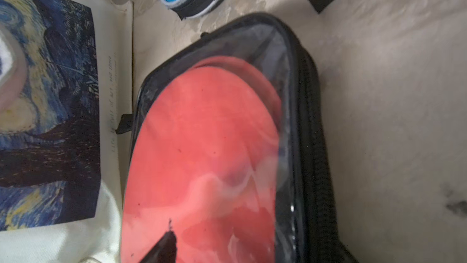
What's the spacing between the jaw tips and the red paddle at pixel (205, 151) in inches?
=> 1.9in
